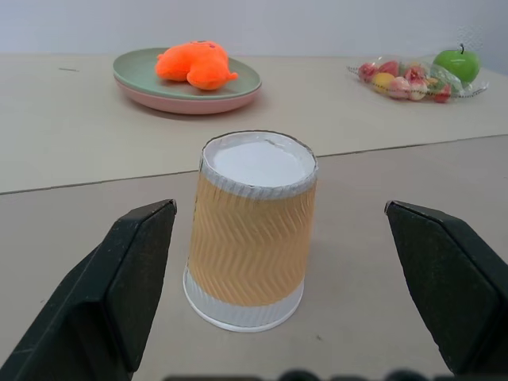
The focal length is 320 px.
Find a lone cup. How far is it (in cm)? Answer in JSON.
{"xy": [253, 231], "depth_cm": 14.2}
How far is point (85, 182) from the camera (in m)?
0.250
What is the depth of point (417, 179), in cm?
30.7
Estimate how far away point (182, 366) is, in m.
0.143
